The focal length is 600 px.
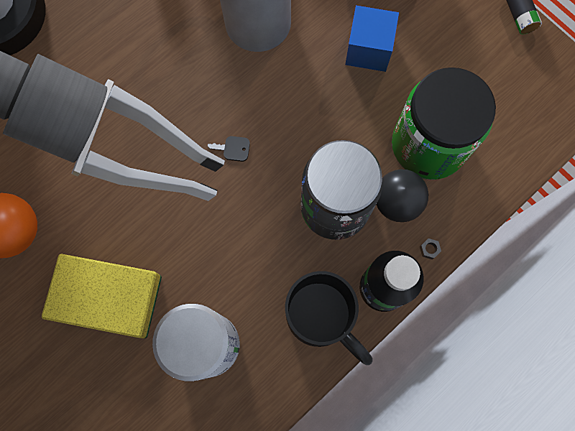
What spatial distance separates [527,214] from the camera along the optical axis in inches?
40.92

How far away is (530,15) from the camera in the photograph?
0.696 m

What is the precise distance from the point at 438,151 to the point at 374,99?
0.465ft

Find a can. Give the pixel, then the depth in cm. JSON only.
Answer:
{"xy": [195, 343], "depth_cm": 51.9}

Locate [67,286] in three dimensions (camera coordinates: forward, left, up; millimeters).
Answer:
(625, 229, -74)

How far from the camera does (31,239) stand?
2.096ft

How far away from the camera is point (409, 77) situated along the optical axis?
2.320 ft

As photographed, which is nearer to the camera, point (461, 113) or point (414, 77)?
point (461, 113)

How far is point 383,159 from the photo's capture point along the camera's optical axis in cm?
68.4

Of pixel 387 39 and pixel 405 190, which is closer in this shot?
pixel 405 190

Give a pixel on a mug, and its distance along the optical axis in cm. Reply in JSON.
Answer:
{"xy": [325, 312], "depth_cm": 64.1}

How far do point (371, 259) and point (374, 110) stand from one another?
6.86 inches

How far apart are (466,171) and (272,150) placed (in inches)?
8.69

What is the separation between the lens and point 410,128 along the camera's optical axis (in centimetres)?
59.5

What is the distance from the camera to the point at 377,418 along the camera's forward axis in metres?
0.566

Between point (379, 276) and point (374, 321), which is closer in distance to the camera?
point (379, 276)

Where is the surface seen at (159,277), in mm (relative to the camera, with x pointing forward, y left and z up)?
(643, 137, -66)

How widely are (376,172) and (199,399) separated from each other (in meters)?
0.297

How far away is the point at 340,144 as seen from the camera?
0.564 metres
